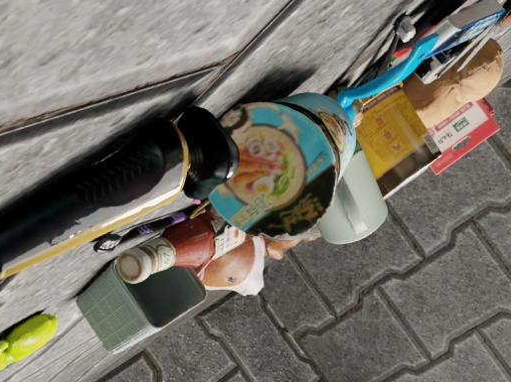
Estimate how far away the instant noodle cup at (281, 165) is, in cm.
74.3
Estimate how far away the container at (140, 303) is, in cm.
102.3
